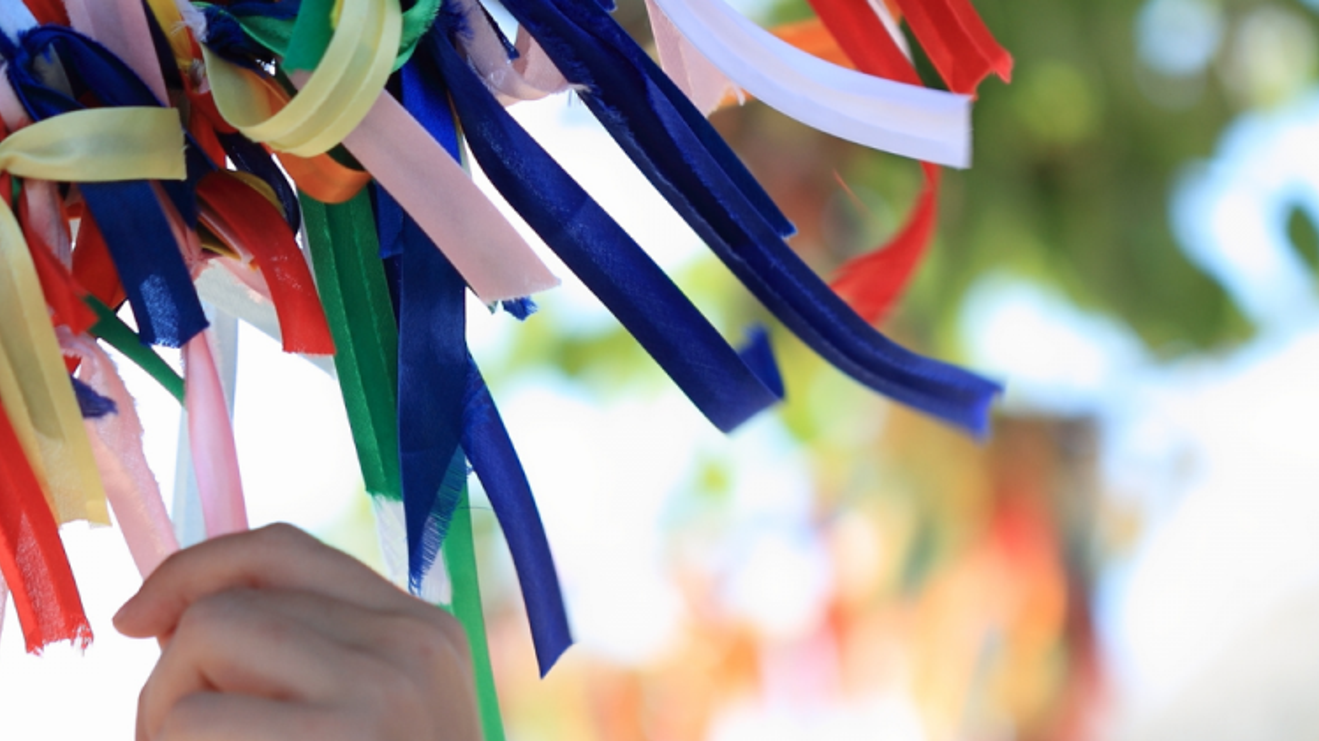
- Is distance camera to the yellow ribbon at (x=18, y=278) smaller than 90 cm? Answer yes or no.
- Yes
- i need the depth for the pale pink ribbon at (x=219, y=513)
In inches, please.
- About 22.3 in from the camera.
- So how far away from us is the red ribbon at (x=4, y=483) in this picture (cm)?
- It's 53.0 cm away.
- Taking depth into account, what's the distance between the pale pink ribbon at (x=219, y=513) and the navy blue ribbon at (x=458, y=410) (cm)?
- Roughly 5.8 cm.
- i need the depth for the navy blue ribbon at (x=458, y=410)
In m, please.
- Roughly 0.564 m.
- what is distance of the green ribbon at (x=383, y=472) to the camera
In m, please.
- The green ribbon at (x=383, y=472) sits about 0.576 m away.
